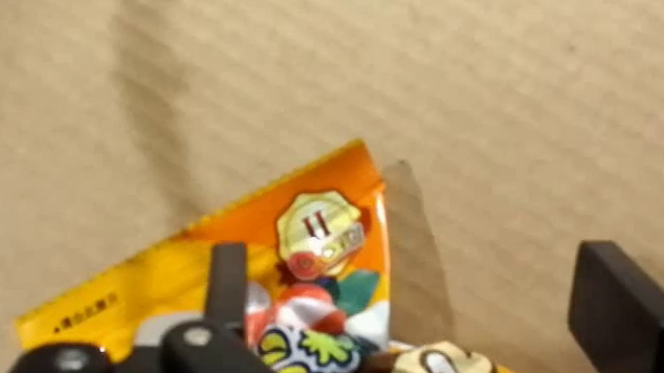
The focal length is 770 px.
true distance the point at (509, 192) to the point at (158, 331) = 0.101 meters
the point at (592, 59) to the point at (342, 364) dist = 0.113 meters
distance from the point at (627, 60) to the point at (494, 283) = 0.070 meters
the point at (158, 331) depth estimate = 0.141 meters
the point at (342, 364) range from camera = 0.150 meters
